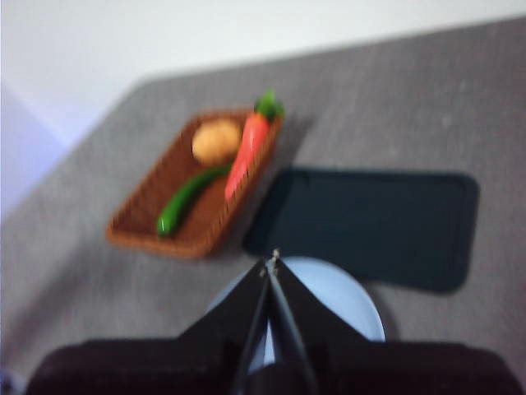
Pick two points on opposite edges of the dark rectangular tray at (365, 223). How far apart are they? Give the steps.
Physical size ≈ 26.7 cm
Opposite edges: (262, 204), (473, 236)
Size in the image = √((473 - 262)² + (236 - 204)²) = 213 px
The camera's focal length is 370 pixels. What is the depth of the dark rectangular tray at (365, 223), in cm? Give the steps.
Distance = focal length × physical size / size in the image = 370 × 26.7 / 213 = 46.4 cm
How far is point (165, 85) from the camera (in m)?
0.973
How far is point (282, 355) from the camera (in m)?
0.103
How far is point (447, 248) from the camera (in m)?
0.392
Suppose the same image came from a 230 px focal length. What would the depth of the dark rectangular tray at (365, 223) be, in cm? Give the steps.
Distance = focal length × physical size / size in the image = 230 × 26.7 / 213 = 28.8 cm
